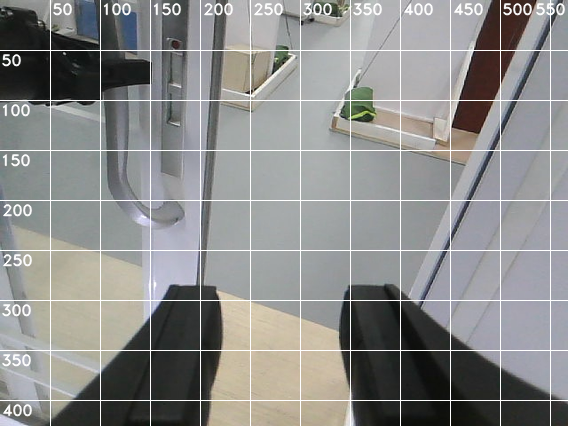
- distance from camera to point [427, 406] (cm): 7.2
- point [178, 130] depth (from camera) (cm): 46.6
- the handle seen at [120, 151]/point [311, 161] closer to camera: handle seen at [120, 151]
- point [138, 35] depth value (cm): 44.0
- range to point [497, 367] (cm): 7.8
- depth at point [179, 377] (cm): 7.6
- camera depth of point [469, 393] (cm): 6.8
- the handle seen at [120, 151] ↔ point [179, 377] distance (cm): 41.5
